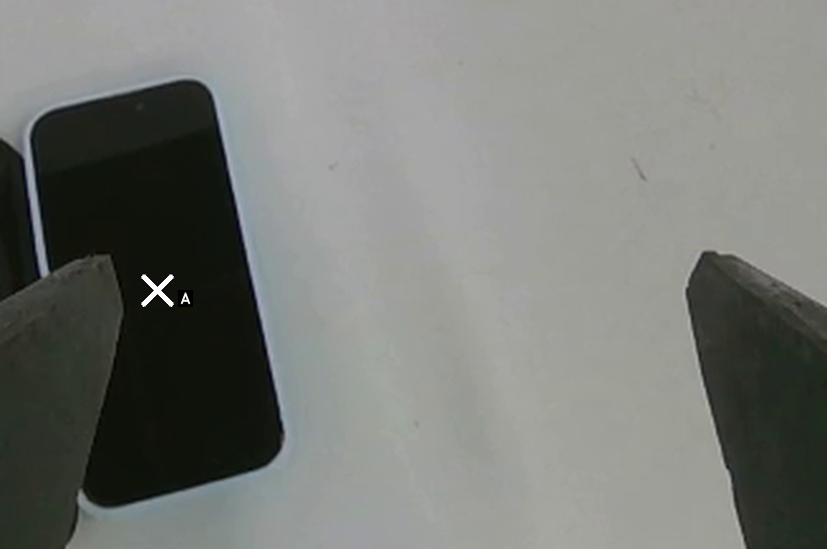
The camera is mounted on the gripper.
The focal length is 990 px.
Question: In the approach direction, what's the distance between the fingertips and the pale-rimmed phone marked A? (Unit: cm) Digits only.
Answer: 10.1

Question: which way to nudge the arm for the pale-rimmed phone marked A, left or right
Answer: left

